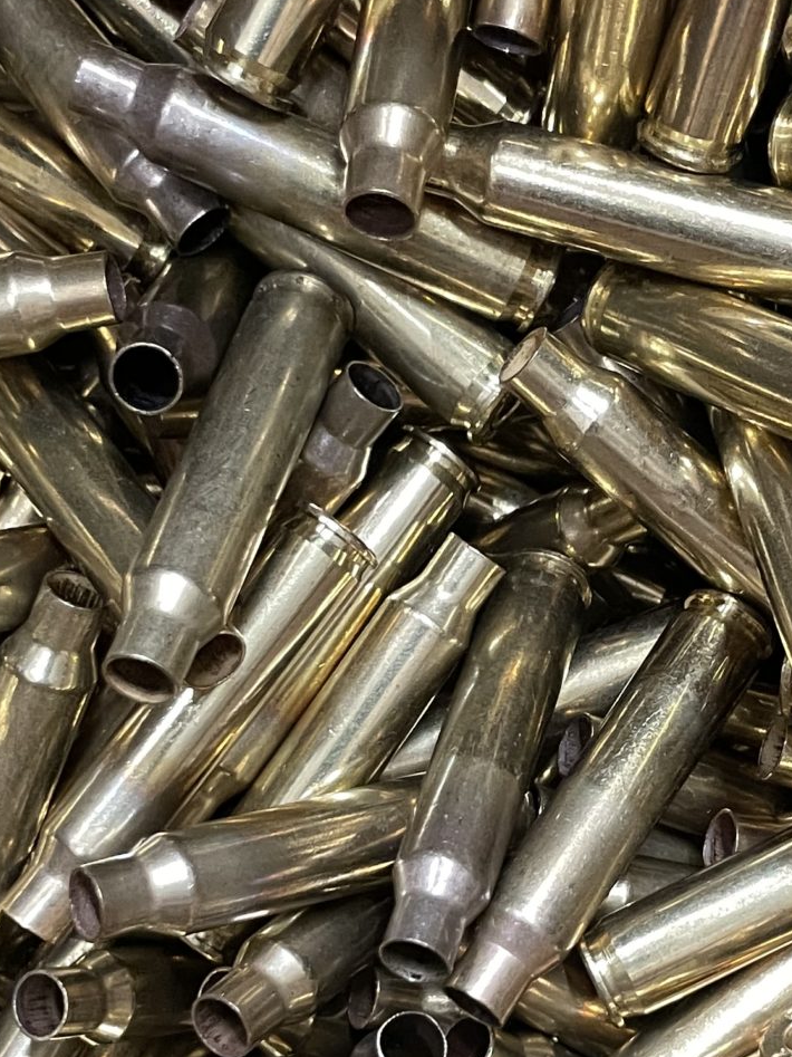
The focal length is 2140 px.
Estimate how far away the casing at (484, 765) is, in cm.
19.9
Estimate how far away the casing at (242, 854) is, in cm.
19.8
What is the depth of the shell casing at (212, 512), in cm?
19.2
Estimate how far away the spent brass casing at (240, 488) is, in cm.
19.2
